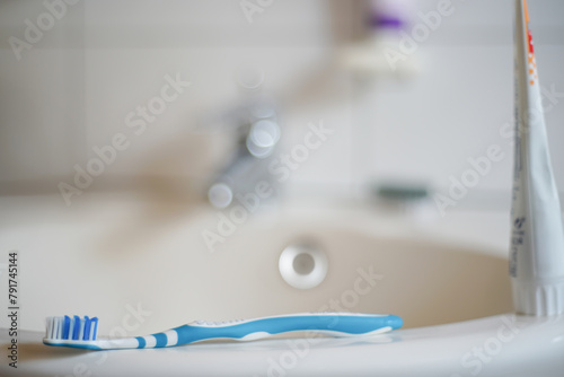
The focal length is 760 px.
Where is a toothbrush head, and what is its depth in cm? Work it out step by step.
Position in the image: (70, 329)
Edge pixels: (45, 332), (97, 326)
Span in pixels = sqrt((97 - 45)^2 + (332 - 326)^2) = 52 px
Physical span: about 2.7 cm
Distance = focal length * physical span / span in pixels = 760 * 2.7 / 52 = 39.5 cm
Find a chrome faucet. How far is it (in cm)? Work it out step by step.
Position in the image: (247, 152)
Edge pixels: (225, 207), (269, 101)
Span in pixels = sqrt((269 - 225)^2 + (207 - 101)^2) = 115 px
Physical span: about 9.7 cm
Distance = focal length * physical span / span in pixels = 760 * 9.7 / 115 = 64.1 cm
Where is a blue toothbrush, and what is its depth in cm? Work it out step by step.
Position in the image: (219, 330)
Edge pixels: (43, 340), (402, 323)
Span in pixels = sqrt((402 - 43)^2 + (340 - 323)^2) = 359 px
Physical span: about 19.6 cm
Distance = focal length * physical span / span in pixels = 760 * 19.6 / 359 = 41.5 cm
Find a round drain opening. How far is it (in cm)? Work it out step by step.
Position in the image: (302, 265)
Edge pixels: (279, 261), (326, 270)
Span in pixels = sqrt((326 - 279)^2 + (270 - 261)^2) = 48 px
Physical span: about 4.1 cm
Distance = focal length * physical span / span in pixels = 760 * 4.1 / 48 = 64.9 cm
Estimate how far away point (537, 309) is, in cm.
45.2
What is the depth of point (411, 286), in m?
0.622
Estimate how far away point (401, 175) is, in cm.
70.9
